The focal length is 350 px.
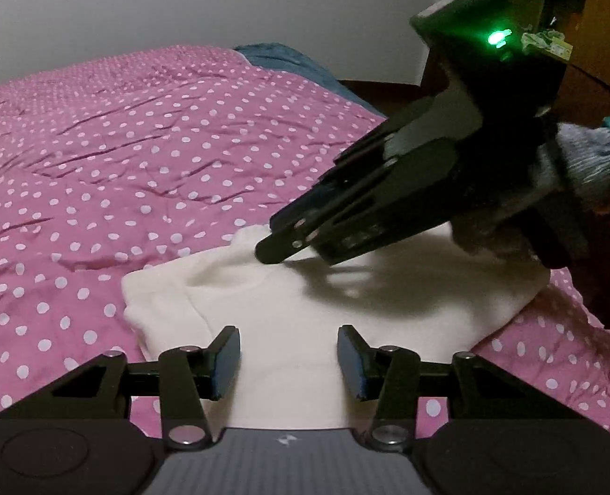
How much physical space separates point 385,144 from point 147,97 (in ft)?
1.191

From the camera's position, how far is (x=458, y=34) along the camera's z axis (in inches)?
4.01

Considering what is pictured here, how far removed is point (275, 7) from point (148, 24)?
2.629ft

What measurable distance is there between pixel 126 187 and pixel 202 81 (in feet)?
0.729

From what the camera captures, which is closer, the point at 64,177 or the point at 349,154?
the point at 349,154

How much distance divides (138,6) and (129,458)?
219.3 cm

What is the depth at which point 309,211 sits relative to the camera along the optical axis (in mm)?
225

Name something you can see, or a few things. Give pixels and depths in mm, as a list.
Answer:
- pink dotted bed [99, 164]: 330 mm
- cream garment [334, 295]: 208 mm

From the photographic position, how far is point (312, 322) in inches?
7.59

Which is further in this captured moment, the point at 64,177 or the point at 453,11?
the point at 64,177

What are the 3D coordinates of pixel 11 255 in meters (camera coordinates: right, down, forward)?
(-0.244, 0.006, 0.215)

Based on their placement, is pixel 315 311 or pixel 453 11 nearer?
pixel 453 11

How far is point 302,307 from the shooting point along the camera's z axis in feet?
0.662

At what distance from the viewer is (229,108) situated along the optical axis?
0.418m

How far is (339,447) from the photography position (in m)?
0.056

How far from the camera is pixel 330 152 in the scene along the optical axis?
17.46 inches

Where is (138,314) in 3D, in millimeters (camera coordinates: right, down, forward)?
(-97, 39, 186)

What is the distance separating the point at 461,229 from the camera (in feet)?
0.595
